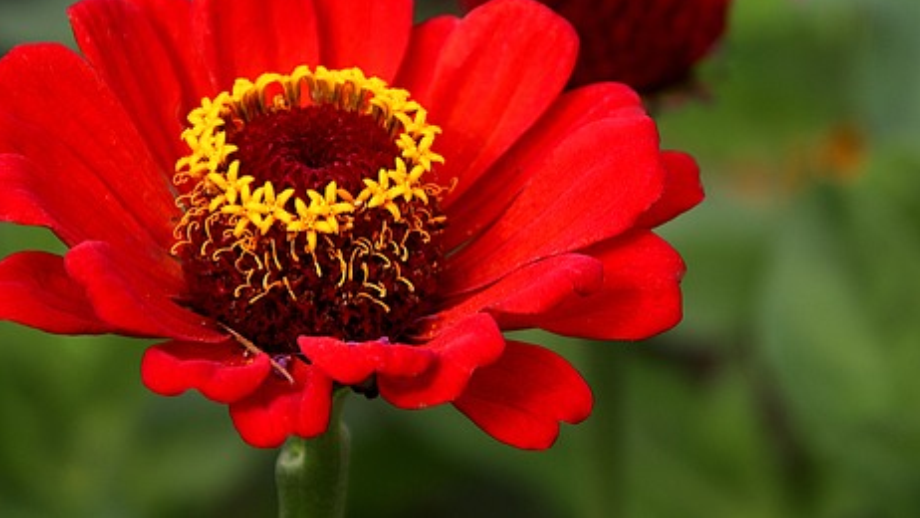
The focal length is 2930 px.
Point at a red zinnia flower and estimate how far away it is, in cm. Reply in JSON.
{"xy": [325, 200], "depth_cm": 24.9}
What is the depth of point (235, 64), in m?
0.265
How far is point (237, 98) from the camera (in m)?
0.256
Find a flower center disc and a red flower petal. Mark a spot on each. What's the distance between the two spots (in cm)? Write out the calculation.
Flower center disc: pixel (309, 208), depth ≈ 24.9 cm
Red flower petal: pixel (60, 150), depth ≈ 24.6 cm
Gap in the image plane ≈ 2.1 cm
Depth gap = 24.9 - 24.6 = 0.3 cm
Total distance = sqrt(gap in the image plane^2 + depth gap^2) = sqrt(2.1^2 + 0.3^2) = 2.1 cm
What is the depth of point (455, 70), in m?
0.265
